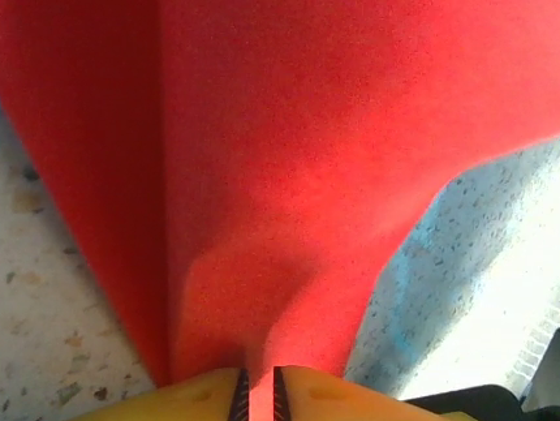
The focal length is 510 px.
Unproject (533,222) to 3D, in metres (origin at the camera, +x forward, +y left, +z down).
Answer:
(0.226, -0.110, 0.005)

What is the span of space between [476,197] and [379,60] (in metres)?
0.090

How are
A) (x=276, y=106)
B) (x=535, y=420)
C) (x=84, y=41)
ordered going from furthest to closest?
(x=535, y=420)
(x=276, y=106)
(x=84, y=41)

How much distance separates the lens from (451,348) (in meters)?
0.202

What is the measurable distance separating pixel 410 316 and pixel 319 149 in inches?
3.56

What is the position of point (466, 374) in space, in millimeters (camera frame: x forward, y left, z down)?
(241, -87, 76)

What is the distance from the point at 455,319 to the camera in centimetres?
19.2

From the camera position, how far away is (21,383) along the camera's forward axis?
6.0 cm

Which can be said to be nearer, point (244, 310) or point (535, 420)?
point (244, 310)

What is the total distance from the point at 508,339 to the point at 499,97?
20.6cm

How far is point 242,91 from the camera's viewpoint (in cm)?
6.6

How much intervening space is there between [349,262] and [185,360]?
4.0 centimetres

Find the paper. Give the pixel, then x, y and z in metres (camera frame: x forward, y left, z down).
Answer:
(356, 86), at (0.080, -0.012, -0.019)

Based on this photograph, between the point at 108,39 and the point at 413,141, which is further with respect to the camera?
the point at 413,141

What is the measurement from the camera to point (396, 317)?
0.145 meters

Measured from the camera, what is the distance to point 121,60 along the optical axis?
0.054m

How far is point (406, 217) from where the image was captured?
120 mm

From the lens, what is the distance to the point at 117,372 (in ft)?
0.235
